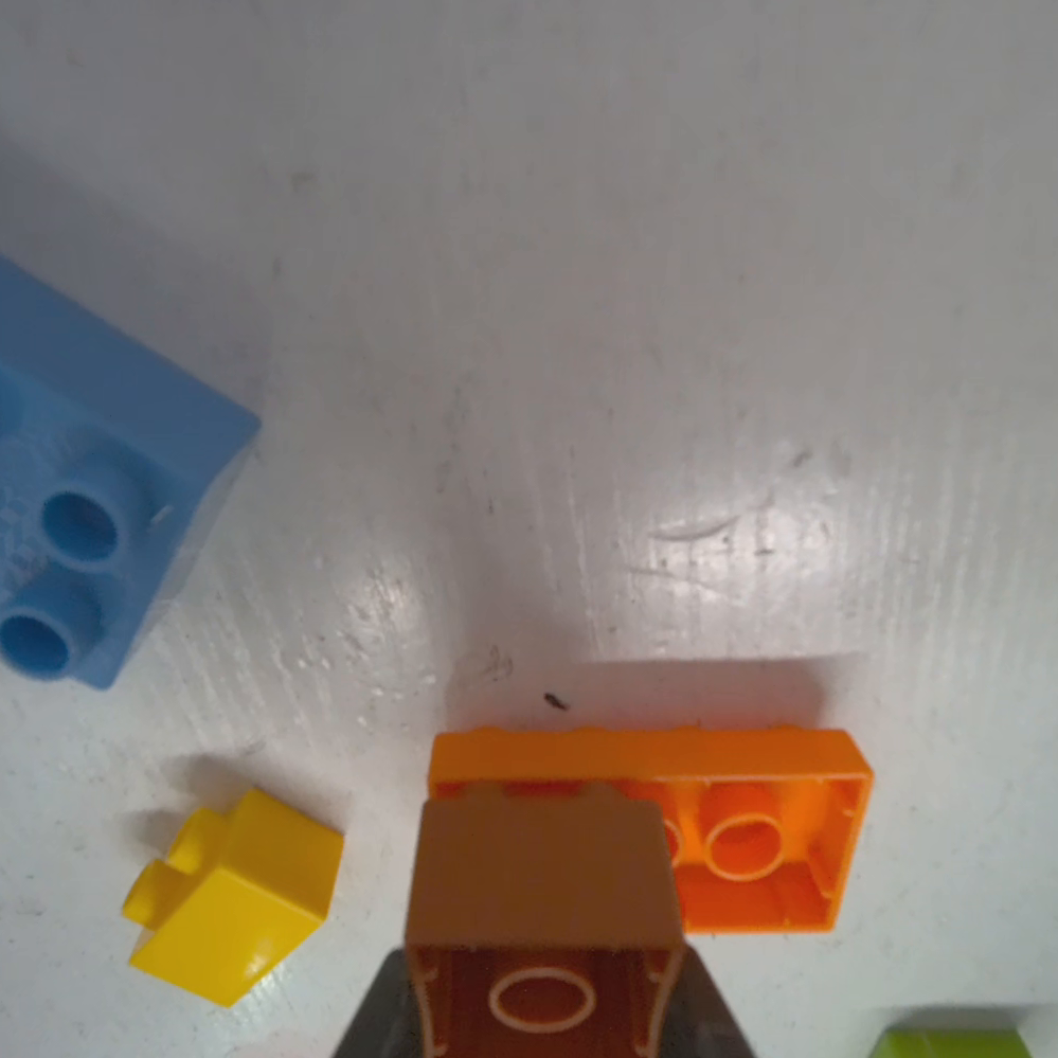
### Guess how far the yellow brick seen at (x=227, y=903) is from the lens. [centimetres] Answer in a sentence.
The range from the camera to the yellow brick seen at (x=227, y=903) is 11.2 cm.

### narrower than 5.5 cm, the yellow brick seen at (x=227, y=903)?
yes

